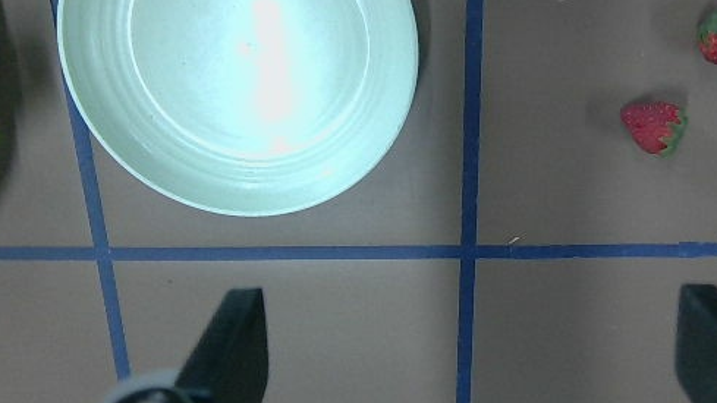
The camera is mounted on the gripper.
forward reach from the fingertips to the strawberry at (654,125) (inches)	9.4
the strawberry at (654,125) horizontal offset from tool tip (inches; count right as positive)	+4.6
